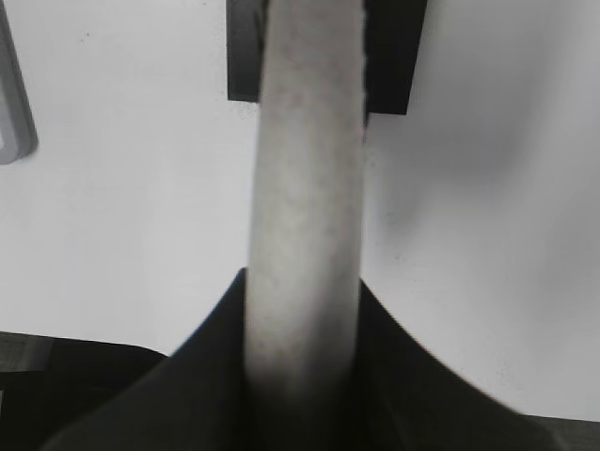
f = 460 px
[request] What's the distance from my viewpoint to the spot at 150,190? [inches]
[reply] 9.2 inches.
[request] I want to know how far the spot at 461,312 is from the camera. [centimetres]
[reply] 26.8 centimetres.
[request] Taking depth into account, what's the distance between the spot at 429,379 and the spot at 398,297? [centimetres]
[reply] 19.7 centimetres.
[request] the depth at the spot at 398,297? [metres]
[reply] 0.265 metres.
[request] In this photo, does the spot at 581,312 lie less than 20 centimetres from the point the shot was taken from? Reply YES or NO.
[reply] NO.
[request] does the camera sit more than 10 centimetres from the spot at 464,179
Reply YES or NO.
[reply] YES.
